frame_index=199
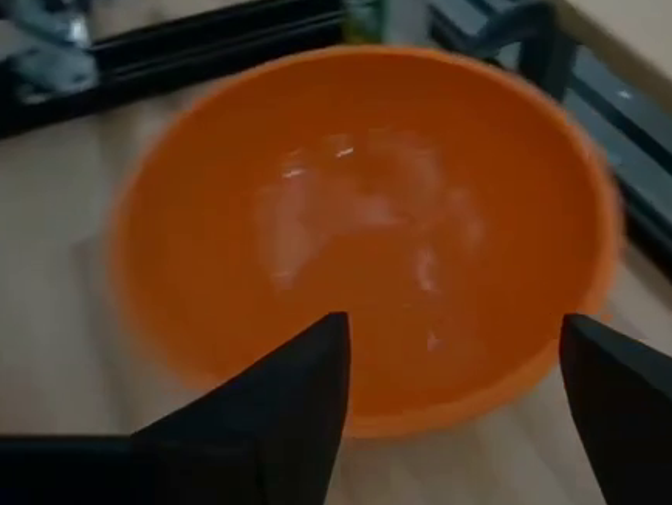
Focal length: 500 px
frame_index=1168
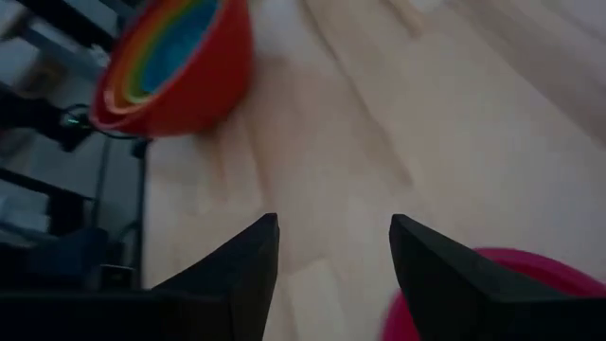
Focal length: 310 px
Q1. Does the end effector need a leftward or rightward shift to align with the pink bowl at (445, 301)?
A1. Right

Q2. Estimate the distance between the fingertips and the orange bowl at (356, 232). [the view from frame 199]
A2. About 19.4cm

